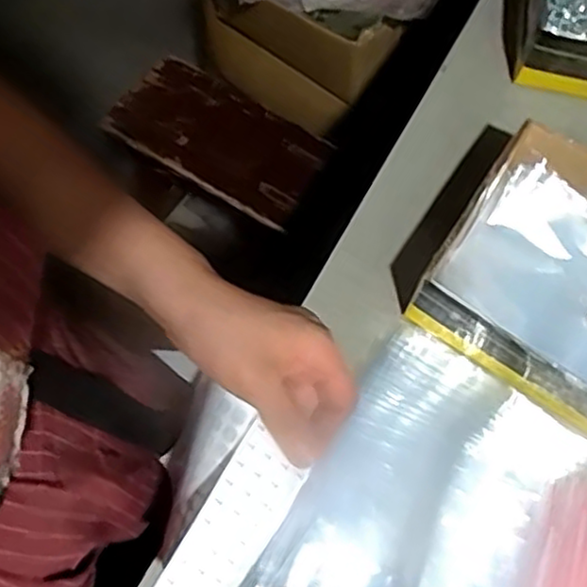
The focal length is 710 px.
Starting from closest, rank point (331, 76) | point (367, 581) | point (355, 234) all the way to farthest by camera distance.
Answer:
point (367, 581) < point (355, 234) < point (331, 76)

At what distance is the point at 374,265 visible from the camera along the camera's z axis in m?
0.573

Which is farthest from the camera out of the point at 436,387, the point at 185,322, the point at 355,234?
the point at 355,234

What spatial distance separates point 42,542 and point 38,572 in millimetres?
16

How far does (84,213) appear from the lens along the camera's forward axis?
0.413 meters

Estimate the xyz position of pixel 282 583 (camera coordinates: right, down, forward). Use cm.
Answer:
(-0.6, 18.9, 47.4)

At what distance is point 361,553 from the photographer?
0.477 meters

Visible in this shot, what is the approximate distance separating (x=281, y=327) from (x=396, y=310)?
178 millimetres

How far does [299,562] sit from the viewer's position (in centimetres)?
47.9

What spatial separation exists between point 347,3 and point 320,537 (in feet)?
2.439

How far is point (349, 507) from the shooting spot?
0.492 m

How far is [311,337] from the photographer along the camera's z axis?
1.316ft

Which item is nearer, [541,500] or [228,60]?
[541,500]

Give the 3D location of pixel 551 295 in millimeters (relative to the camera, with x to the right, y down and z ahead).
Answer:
(206, 2, 554)

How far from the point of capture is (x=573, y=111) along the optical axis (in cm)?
65.1

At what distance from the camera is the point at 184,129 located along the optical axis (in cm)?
93.6

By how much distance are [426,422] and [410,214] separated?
189 millimetres

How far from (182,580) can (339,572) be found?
117mm

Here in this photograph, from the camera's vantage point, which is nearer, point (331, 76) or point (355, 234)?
point (355, 234)

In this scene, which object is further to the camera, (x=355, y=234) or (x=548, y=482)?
(x=355, y=234)

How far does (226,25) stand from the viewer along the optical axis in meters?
1.161

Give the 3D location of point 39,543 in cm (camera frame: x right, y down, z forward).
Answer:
(-13.4, 13.2, 39.2)

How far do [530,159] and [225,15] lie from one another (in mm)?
740
